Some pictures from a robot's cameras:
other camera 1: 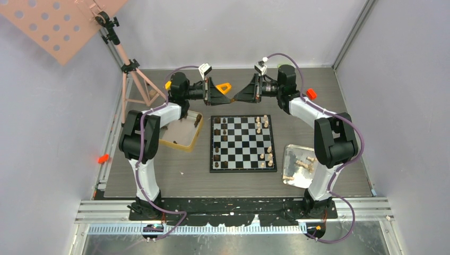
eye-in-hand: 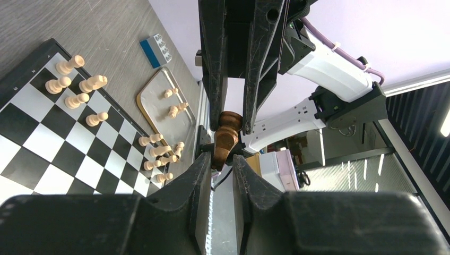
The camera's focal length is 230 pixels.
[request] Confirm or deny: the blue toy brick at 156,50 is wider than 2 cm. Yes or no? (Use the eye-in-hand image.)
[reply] Yes.
